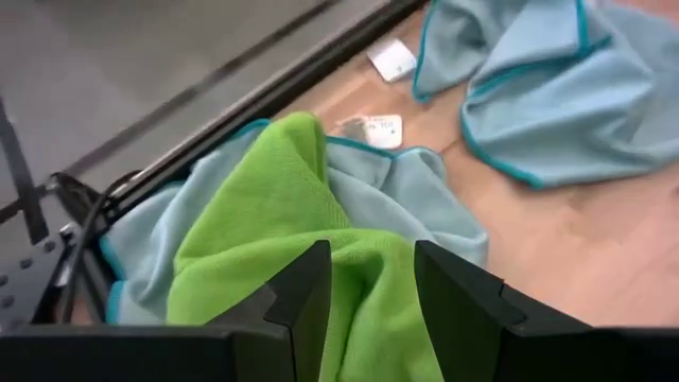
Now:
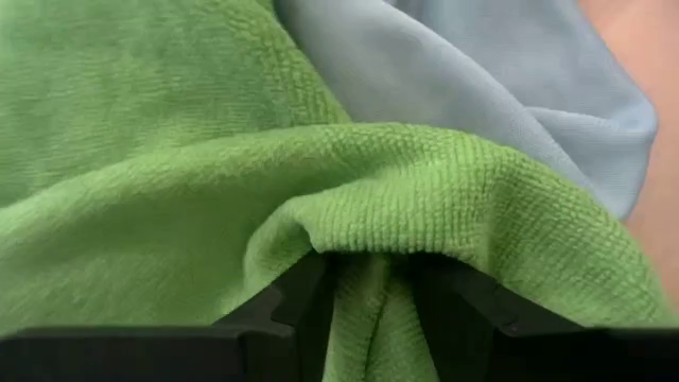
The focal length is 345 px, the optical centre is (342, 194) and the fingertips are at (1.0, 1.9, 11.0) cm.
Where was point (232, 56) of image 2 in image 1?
[309, 200]
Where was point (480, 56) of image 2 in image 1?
[414, 209]
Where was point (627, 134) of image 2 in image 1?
[471, 240]
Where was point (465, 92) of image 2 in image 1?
[401, 223]
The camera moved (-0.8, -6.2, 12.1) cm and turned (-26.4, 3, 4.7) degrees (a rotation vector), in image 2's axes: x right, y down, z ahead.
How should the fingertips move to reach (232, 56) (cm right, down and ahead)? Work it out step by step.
In image 1: (309, 200)
Lens distortion: small
Corrected for the turn = (309, 200) rotated by (26.4, -3, -4.7) degrees = (279, 34)
Disparity in x = 279 - 232 = 47 px
Pixels from centre = 279 - 342 = -63 px
Depth = (focal length × move right - pixels from centre × move ahead) / disparity = (345 × (-0.8) - (-63) × 12.1) / 47 = (-276 - (-762.3)) / 47 = 486.3 / 47 = 10.3 cm
Right of the camera = (x - centre x) × depth / focal length = (232 - 342) × 10.3 / 345 = -3.3 cm
Down from the camera = (y - centre y) × depth / focal length = (56 - 194) × 10.3 / 345 = -4.1 cm
Offset = (right, down, depth) - fingertips = (-3.3, -4.1, 10.3) - (1.0, 1.9, 11.0) = (-4.3, -6.0, -0.7) cm
Between the fingers? no
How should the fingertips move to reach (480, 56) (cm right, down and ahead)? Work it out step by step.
In image 1: (414, 209)
Lens distortion: small
Corrected for the turn = (414, 209) rotated by (26.4, -3, -4.7) degrees = (395, 36)
Disparity in x = 395 - 480 = -85 px
Pixels from centre = 395 - 342 = 53 px
Depth = (focal length × move right - pixels from centre × move ahead) / disparity = (345 × (-0.8) - 53 × 12.1) / (-85) = (-276 - 641.3) / (-85) = -917.3 / (-85) = 10.8 cm
Right of the camera = (x - centre x) × depth / focal length = (480 - 342) × 10.8 / 345 = 4.3 cm
Down from the camera = (y - centre y) × depth / focal length = (56 - 194) × 10.8 / 345 = -4.3 cm
Offset = (right, down, depth) - fingertips = (4.3, -4.3, 10.8) - (1.0, 1.9, 11.0) = (3.3, -6.2, -0.2) cm
Between the fingers? no
